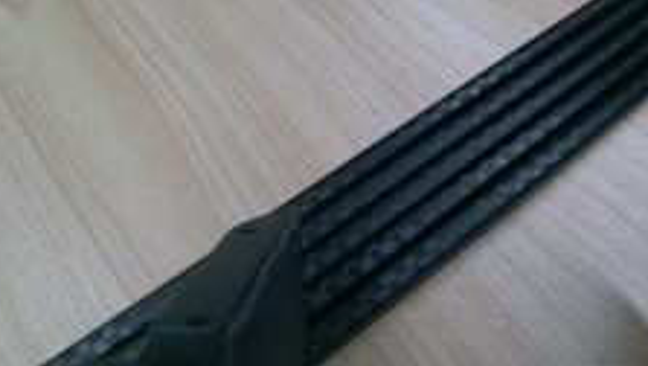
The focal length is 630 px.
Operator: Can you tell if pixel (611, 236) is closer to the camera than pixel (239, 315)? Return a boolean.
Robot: false
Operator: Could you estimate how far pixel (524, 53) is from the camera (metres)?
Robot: Depth: 0.130 meters.
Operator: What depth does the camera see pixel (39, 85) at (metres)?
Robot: The camera is 0.155 meters from pixel (39, 85).
